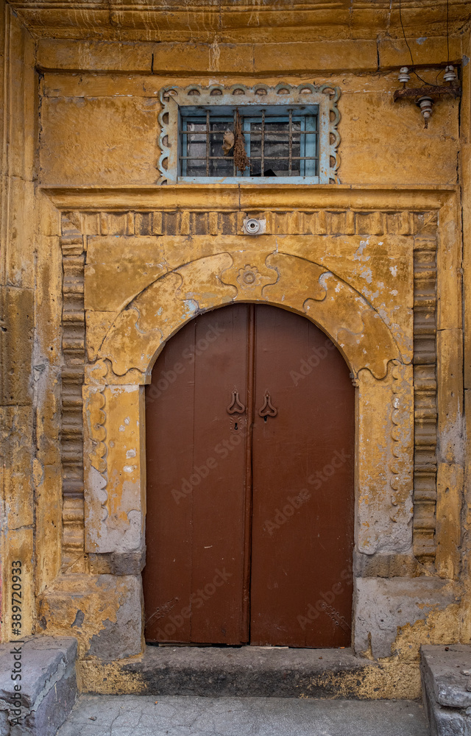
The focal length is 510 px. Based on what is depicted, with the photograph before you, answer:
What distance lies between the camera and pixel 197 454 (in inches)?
133

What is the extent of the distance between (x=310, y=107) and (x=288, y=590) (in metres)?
3.14

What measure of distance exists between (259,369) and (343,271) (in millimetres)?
822

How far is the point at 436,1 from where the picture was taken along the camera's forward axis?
301 centimetres

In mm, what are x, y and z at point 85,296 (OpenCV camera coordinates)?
(-961, -453, 3264)

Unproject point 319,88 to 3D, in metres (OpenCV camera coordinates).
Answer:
(0.53, -1.77, 3.23)

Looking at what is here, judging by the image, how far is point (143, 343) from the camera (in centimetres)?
324

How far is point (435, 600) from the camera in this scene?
314 centimetres

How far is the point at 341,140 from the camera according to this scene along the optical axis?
324 centimetres

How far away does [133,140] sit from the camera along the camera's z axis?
3.28m

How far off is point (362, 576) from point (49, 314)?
2.59m

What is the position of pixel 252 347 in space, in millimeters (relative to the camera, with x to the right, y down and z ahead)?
(109, -134, 3373)

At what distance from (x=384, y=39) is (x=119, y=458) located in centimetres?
310

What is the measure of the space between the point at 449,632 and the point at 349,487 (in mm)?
1035

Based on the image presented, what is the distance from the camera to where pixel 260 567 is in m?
3.39

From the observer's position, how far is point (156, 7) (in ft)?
10.1

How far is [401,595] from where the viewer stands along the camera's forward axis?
3.15 metres

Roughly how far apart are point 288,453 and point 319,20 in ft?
8.87
